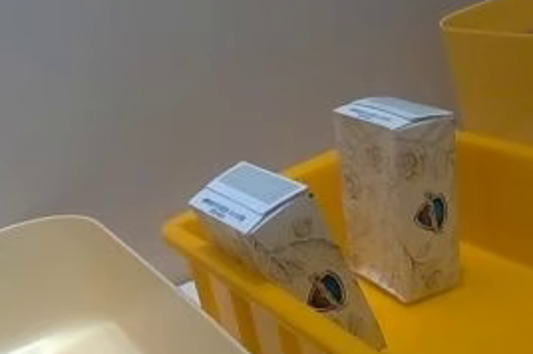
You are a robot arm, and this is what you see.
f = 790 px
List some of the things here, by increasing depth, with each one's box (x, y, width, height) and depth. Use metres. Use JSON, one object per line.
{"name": "small patterned box", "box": [191, 163, 193, 185], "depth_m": 0.330}
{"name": "small patterned box", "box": [334, 97, 127, 205], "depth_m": 0.387}

